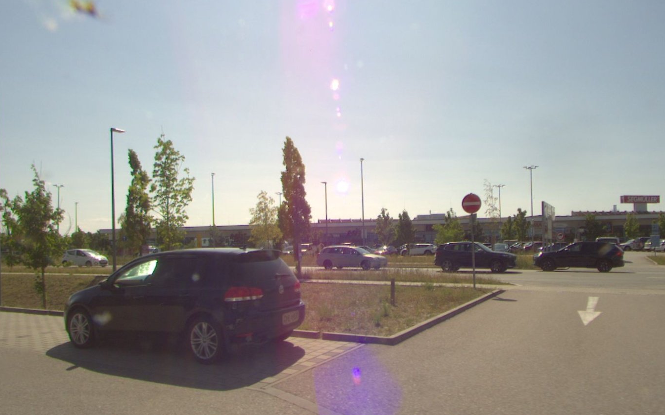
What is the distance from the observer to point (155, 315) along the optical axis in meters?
6.68

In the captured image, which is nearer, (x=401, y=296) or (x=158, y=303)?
(x=158, y=303)

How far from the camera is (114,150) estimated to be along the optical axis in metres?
24.6

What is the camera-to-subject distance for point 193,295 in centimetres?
643

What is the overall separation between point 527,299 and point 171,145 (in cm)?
1232

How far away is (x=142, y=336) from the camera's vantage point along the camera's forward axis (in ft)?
22.2

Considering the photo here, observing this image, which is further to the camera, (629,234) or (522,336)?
(629,234)

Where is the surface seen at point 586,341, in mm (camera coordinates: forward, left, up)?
(7087, -3861, -1957)

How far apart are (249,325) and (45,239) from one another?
55.8 ft

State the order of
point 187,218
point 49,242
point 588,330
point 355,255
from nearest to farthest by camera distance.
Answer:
point 588,330
point 187,218
point 49,242
point 355,255

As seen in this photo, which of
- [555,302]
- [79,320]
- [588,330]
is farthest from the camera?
[555,302]

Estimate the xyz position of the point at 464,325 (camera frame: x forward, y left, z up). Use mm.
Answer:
(8667, -2439, -2092)

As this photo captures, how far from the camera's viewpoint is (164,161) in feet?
54.2

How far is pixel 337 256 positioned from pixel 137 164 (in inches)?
521

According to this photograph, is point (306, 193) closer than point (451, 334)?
No

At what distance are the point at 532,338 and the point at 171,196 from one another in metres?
12.8

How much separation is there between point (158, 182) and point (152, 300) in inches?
406

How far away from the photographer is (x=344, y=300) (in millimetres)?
12656

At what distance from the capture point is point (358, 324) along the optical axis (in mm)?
8978

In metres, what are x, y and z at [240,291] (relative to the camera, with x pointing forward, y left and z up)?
(6.30, 1.21, -1.07)

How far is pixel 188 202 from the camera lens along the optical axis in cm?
1710

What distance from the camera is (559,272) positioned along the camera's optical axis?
25.9 meters

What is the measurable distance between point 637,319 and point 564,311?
1387 mm
